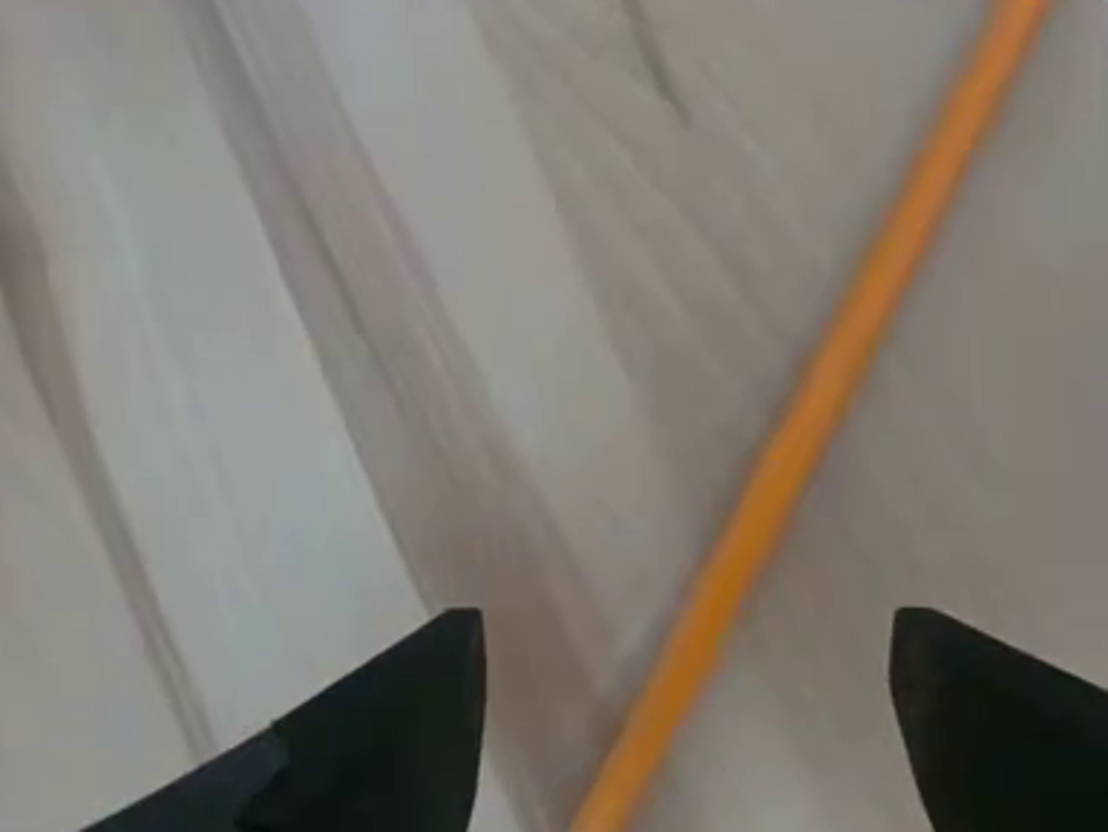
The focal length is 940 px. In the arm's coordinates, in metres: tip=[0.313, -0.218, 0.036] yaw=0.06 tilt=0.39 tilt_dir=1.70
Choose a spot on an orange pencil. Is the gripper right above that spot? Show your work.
Orange pencil: pixel (815, 439)
Spot straight below the gripper: (681, 622)
Offset right in the image ≈ 0.022 m
Offset up in the image ≈ 0.028 m
Image right, in the arm's axes = (cos(yaw), sin(yaw)) = (cos(0.06), sin(0.06)) = (0.998, 0.060)
Image up, in the arm's axes = (-sin(yaw), cos(yaw)) = (-0.060, 0.998)
Move = offset right × image right + offset up × image up = 0.022 × (0.998, 0.060) + 0.028 × (-0.060, 0.998) = (0.020, 0.029) m
New position = tip + move = (0.313, -0.218) + (0.020, 0.029) = (0.333, -0.189) m
Distance to move = √(0.020² + 0.029²) = 0.035 m
Lined up (within 0.02 m)? 0.035 ≥ 0.02, so no
